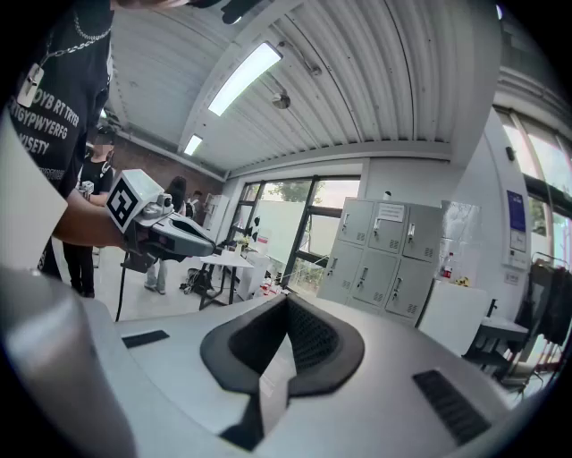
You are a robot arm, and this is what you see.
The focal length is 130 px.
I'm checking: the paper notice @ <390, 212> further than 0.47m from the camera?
yes

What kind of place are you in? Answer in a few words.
An indoor workspace or lab

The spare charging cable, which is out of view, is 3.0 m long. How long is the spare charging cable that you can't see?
The spare charging cable is 3.0 m long.

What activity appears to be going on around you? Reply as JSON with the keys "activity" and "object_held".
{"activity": "a person is holding a hand-held gripper device", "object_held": "none visible"}

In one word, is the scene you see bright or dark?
Bright

